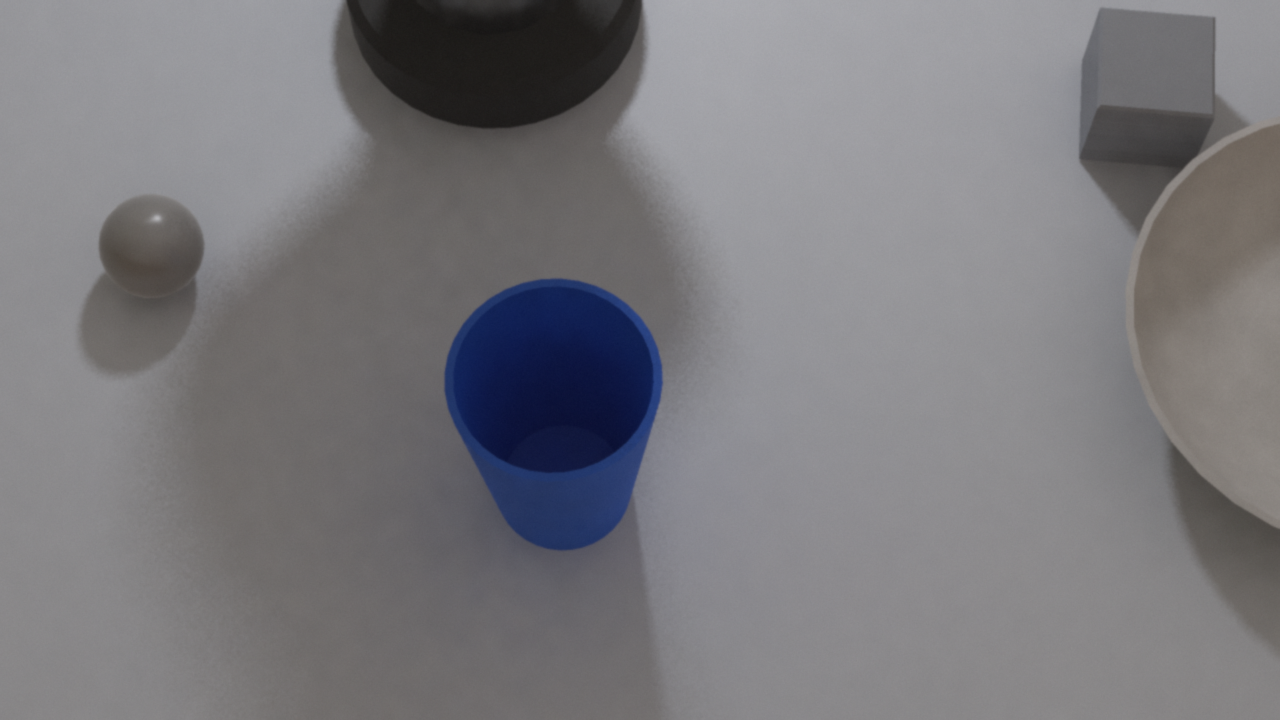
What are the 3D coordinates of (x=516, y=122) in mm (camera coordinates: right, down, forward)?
(-49, -94, 955)

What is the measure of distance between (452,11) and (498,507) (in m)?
0.19

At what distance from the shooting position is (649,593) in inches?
35.01

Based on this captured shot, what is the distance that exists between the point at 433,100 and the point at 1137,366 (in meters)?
0.29

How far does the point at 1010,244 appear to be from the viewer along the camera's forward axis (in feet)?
3.09

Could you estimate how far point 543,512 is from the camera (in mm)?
837

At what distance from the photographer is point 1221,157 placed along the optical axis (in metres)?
0.92

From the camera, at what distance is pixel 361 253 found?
942 mm

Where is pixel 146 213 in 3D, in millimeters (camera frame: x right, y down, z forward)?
(-185, -55, 905)

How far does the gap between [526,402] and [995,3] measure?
0.870ft

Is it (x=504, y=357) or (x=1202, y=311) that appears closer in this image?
(x=504, y=357)

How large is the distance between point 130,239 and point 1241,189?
1.387ft

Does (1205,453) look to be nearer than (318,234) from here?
Yes

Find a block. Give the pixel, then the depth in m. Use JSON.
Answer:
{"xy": [1147, 87], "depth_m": 0.918}

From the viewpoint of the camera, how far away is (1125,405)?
91.7 centimetres

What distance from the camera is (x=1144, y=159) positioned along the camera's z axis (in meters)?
0.95

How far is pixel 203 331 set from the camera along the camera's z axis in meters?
0.93
